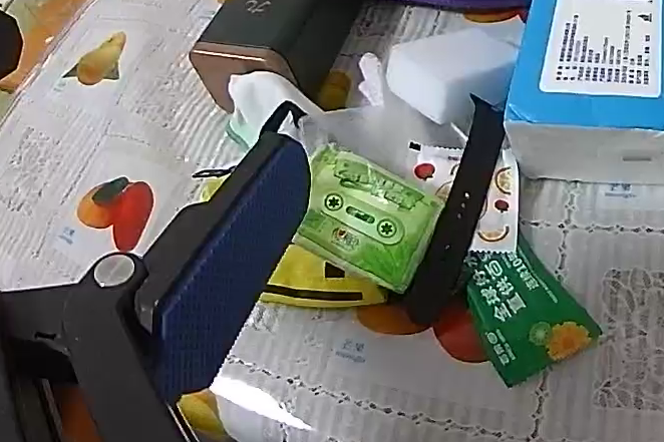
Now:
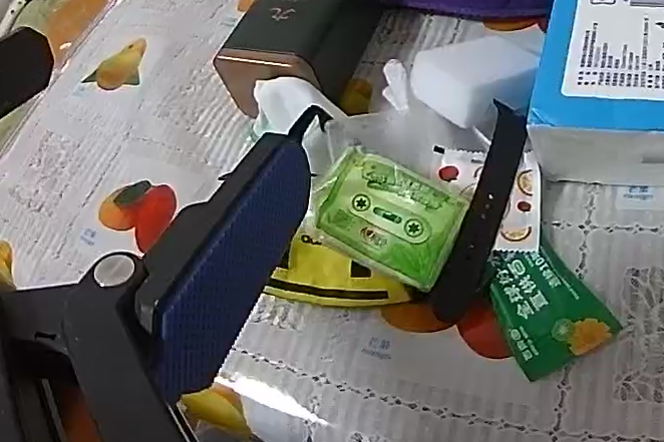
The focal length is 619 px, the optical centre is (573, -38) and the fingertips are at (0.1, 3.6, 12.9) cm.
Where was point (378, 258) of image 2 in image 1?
[350, 259]
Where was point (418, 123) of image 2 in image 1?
[394, 119]
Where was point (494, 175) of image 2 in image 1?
[471, 173]
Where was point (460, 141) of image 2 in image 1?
[437, 138]
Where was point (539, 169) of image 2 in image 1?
[517, 167]
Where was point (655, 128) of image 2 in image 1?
[636, 125]
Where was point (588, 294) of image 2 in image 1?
[567, 297]
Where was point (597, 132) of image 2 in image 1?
[576, 129]
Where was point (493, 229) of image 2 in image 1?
[470, 228]
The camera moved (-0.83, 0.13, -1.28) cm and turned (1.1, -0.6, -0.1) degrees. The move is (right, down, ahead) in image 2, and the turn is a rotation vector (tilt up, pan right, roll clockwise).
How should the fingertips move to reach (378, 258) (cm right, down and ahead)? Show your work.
Match in image 1: (350, 259)
Lens distortion: too large to triangulate
Depth ≈ 27.2 cm
Right of the camera ≈ -9.7 cm
Down from the camera ≈ 14.7 cm
Offset = (right, down, depth) − fingertips = (-9.7, 14.7, 27.2) − (0.1, 3.6, 12.9) = (-9.8, 11.1, 14.3) cm
Would closing now pinch that exact spot? no
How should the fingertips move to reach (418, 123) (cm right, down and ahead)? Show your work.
Match in image 1: (394, 119)
Lens distortion: too large to triangulate
Depth ≈ 35.5 cm
Right of the camera ≈ -9.3 cm
Down from the camera ≈ 9.7 cm
Offset = (right, down, depth) − fingertips = (-9.3, 9.7, 35.5) − (0.1, 3.6, 12.9) = (-9.4, 6.1, 22.6) cm
Would closing now pinch that exact spot? no
